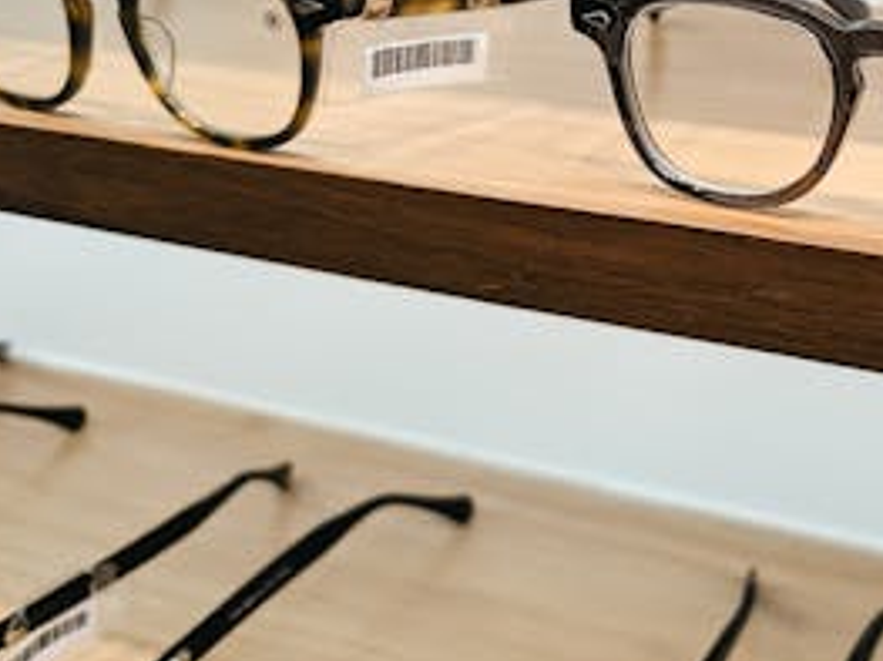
- camera-to-surface at column 256, row 145 distance: 44.1 centimetres.
- the eyeglass temple arm at column 129, row 558 camera distance: 57.9 centimetres.
- the surface at column 505, row 353 depth (from camera): 69.4 centimetres.
- the white paper tag at column 428, row 62 depth value: 46.4 centimetres.
- point-to-point distance the eyeglass temple arm at column 129, row 558–the white paper tag at column 428, row 62: 19.5 centimetres.
